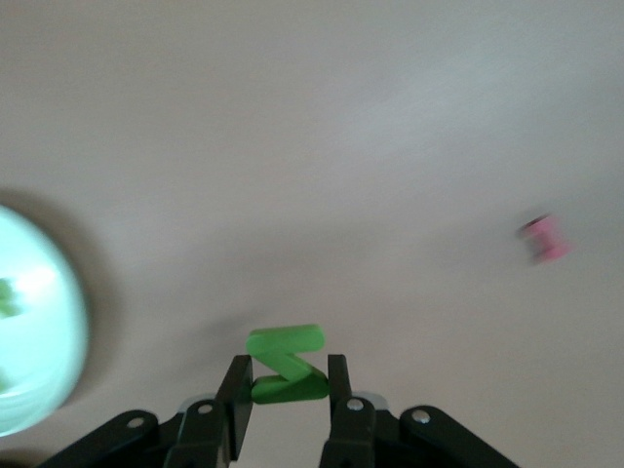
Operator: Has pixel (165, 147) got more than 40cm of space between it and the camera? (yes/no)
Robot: No.
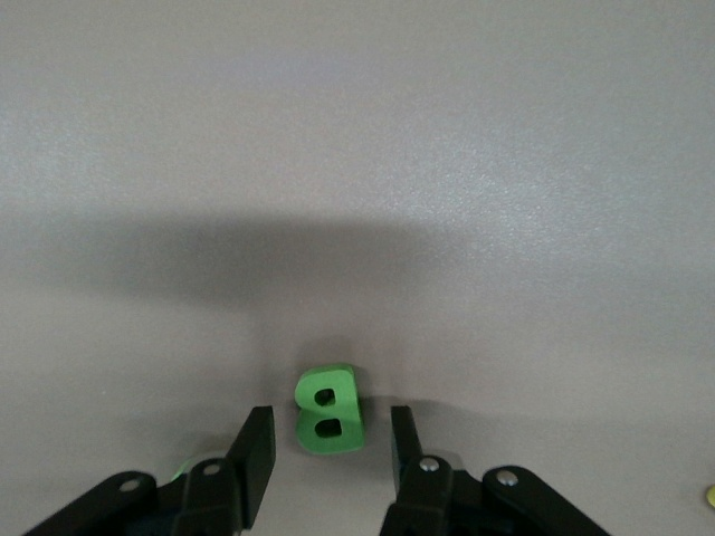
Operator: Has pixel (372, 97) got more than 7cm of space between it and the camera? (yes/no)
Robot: Yes.
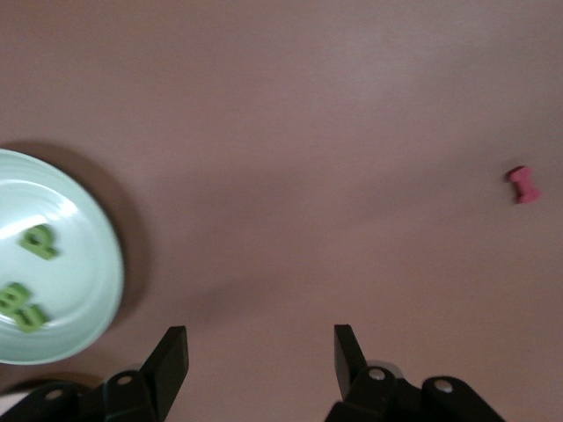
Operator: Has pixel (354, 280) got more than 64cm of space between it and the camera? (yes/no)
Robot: No.
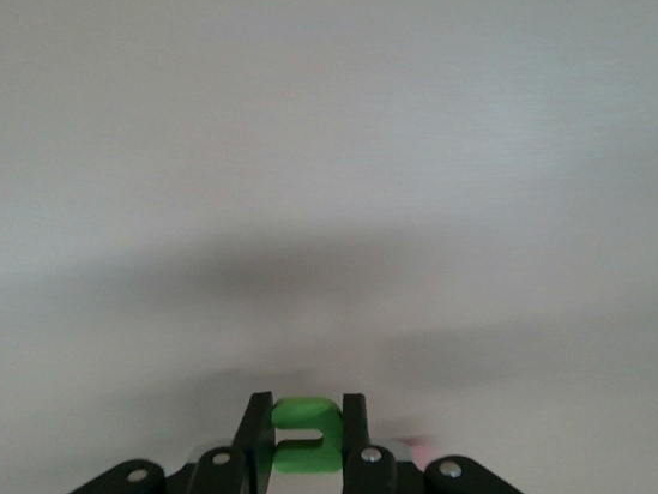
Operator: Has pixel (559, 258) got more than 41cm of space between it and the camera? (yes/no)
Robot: No.
